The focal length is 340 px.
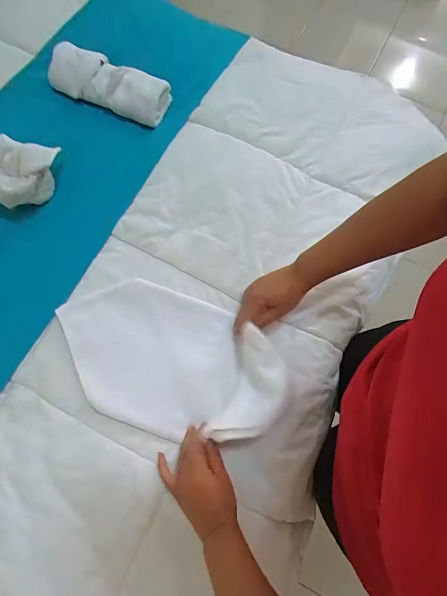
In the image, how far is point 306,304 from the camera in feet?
1.88

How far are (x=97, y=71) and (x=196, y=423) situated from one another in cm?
64.8

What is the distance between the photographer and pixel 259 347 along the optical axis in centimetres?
47.4

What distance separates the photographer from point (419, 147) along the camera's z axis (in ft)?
2.16

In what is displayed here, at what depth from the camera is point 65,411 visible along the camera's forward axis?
50.8 centimetres

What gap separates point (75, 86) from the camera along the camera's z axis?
2.100 feet

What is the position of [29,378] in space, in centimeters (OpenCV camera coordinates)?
(-30.0, 12.5, 52.0)

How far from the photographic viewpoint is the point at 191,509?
43.6 cm

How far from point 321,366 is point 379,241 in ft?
0.71

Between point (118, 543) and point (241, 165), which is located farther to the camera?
point (241, 165)

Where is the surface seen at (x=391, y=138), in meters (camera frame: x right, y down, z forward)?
(0.323, -0.306, 0.648)

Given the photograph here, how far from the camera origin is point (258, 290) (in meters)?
0.52

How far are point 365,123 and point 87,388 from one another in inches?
27.01

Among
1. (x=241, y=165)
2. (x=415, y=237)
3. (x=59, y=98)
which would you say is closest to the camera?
(x=415, y=237)

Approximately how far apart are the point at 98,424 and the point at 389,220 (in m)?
0.49

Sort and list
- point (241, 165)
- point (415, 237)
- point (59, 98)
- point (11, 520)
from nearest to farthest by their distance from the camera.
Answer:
point (415, 237), point (11, 520), point (241, 165), point (59, 98)

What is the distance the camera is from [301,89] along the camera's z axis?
25.91 inches

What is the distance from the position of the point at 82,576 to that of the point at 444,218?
0.62 m

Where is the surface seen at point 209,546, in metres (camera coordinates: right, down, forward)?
(-0.016, 0.291, 0.396)

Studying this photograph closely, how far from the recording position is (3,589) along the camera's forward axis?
0.42 metres

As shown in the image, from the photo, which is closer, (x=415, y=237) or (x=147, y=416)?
(x=415, y=237)

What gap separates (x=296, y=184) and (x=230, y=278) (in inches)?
8.54
